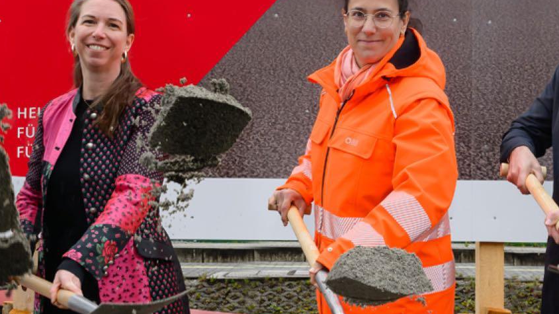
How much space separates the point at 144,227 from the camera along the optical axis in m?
2.75

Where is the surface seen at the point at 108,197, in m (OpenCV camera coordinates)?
(-0.45, 0.11, 2.78)

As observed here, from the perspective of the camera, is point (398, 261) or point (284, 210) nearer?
point (398, 261)

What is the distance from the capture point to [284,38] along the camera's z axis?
4268 millimetres

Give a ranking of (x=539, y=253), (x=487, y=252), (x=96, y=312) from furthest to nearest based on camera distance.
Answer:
(x=539, y=253), (x=487, y=252), (x=96, y=312)

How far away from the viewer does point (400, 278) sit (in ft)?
7.70

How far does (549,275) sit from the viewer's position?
107 inches

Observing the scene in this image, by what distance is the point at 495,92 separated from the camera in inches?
163

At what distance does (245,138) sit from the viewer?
4.26 m

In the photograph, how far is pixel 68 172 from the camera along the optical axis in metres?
2.81

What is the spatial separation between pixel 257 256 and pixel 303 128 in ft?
29.3

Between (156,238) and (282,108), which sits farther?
(282,108)

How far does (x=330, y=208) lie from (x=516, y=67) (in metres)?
1.74

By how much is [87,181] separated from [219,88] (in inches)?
17.3

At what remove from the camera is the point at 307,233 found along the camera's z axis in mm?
2787

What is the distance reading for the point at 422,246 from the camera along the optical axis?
259 centimetres

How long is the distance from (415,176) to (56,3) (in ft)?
7.50

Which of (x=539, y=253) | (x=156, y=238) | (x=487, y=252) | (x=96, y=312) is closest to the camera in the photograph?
(x=96, y=312)

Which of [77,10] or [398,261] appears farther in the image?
[77,10]

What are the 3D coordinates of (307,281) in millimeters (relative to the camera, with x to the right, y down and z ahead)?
(253, 1113, 9080)

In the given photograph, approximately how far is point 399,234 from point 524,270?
10.2 m

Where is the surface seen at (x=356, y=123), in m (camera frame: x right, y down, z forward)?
(0.20, -0.09, 2.68)

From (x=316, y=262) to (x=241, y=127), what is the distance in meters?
0.49
